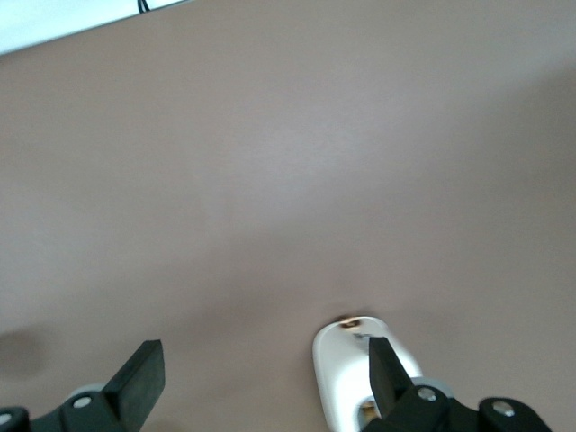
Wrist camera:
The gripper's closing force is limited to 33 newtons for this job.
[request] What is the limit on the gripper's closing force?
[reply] 33 newtons
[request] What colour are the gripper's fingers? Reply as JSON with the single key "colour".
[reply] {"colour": "black"}
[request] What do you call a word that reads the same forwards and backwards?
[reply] A palindrome
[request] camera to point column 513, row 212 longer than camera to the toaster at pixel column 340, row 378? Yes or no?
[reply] Yes.
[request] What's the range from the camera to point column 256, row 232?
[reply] 24.0 inches.
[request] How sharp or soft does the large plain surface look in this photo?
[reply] It looks soft and smooth, with blurry shadows and little visible detail.
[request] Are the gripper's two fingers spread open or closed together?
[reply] Spread open
